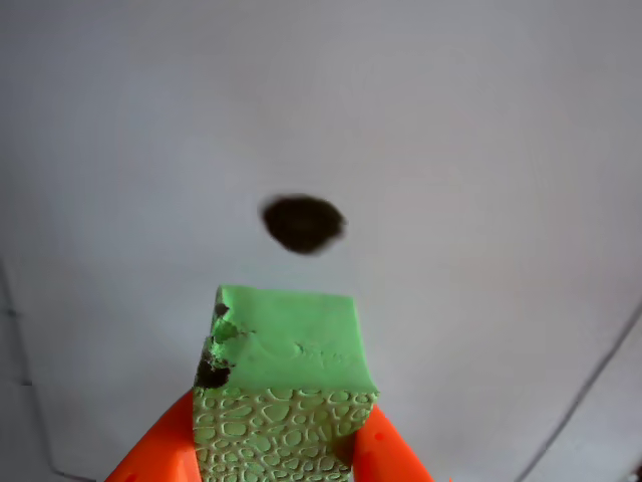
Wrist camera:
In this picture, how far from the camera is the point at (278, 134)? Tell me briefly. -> 93 millimetres or so.
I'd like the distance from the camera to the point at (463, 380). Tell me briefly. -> Estimated at 122 millimetres.
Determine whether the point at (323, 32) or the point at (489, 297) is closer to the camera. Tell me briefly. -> the point at (323, 32)
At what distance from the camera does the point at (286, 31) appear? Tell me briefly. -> Approximately 82 millimetres.
